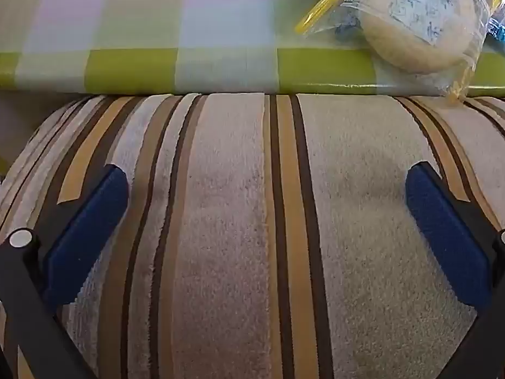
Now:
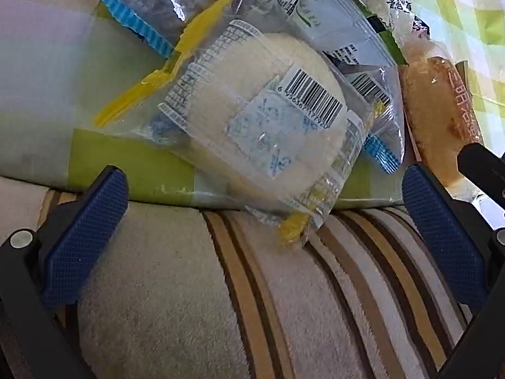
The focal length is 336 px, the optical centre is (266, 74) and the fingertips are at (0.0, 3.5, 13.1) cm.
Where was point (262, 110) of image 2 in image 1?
out of view
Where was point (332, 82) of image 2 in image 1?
out of view
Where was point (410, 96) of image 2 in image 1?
out of view
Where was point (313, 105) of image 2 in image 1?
out of view
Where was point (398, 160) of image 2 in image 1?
out of view
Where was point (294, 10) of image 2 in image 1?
out of view
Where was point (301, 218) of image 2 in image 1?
[459, 68]
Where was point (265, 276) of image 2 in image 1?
[445, 120]
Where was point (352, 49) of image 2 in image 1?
out of view
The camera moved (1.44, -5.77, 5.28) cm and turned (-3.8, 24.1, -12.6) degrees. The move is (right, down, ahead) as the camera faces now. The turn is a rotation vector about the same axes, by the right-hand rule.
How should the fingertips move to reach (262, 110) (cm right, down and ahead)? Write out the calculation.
Match in image 1: out of view, so can't triangulate
Depth ≈ 12.4 cm
Right of the camera = (x - centre x) * depth / focal length = (262 - 266) * 12.4 / 336 = -0.1 cm
Down from the camera = (y - centre y) * depth / focal length = (110 - 74) * 12.4 / 336 = 1.3 cm
Offset = (right, down, depth) - fingertips = (-0.1, 1.3, 12.4) - (0.0, 3.5, 13.1) = (-0.1, -2.2, -0.7) cm
Between the fingers? no
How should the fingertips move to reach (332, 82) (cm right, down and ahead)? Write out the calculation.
Match in image 1: out of view, so can't triangulate
Depth ≈ 14.1 cm
Right of the camera = (x - centre x) * depth / focal length = (332 - 266) * 14.1 / 336 = 2.8 cm
Down from the camera = (y - centre y) * depth / focal length = (82 - 74) * 14.1 / 336 = 0.3 cm
Offset = (right, down, depth) - fingertips = (2.8, 0.3, 14.1) - (0.0, 3.5, 13.1) = (2.8, -3.2, 1.0) cm
Between the fingers? no
